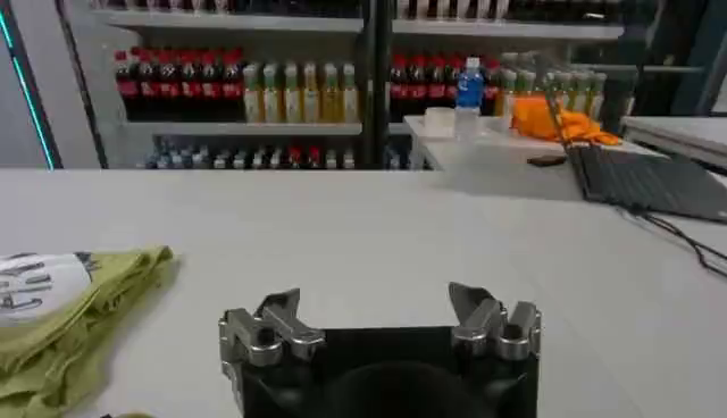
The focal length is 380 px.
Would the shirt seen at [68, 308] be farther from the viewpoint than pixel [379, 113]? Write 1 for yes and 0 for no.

0

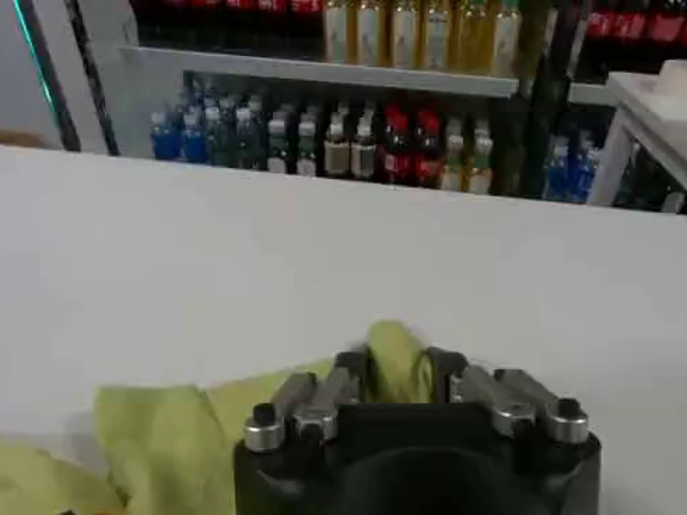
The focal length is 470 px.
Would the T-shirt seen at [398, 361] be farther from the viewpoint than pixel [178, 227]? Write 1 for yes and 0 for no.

0

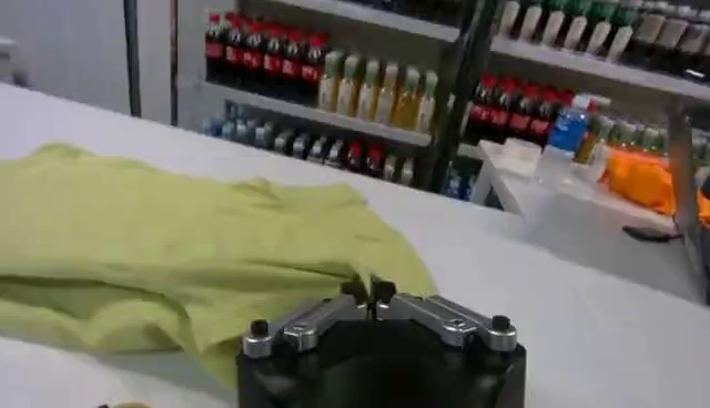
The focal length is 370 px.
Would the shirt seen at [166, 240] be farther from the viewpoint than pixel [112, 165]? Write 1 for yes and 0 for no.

0

